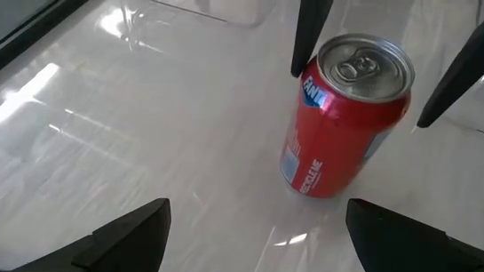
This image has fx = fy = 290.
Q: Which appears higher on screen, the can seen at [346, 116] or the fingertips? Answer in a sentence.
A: In the photo, the can seen at [346, 116] appears higher than the fingertips.
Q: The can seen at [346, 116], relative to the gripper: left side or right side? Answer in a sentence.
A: To reach the can seen at [346, 116], the hand has to go right.
